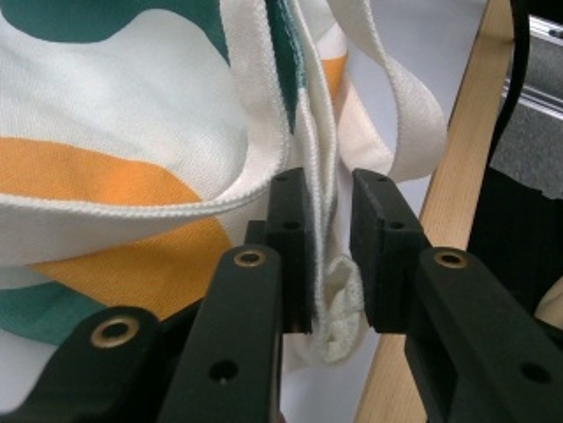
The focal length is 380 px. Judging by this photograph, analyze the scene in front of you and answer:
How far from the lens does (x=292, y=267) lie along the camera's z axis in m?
0.083

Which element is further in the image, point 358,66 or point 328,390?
point 358,66

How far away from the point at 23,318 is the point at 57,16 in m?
0.132

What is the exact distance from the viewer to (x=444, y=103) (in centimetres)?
23.1

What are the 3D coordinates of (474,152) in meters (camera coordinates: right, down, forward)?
(0.122, -0.037, 0.234)

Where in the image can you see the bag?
[106, 106]

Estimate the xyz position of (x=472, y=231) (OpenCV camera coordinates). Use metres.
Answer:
(0.165, 0.017, 0.319)

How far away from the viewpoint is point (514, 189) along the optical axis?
358 millimetres

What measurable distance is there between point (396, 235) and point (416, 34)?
0.234 m

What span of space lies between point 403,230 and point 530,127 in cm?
129.9

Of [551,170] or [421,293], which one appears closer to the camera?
[421,293]

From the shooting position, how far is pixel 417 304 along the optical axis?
7.5 cm

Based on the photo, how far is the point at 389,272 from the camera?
8.2 cm

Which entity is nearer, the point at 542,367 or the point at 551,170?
the point at 542,367

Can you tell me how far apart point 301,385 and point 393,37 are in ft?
0.741

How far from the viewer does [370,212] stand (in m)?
0.094

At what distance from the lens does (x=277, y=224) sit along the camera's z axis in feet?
0.276

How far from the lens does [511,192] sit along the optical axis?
353 mm
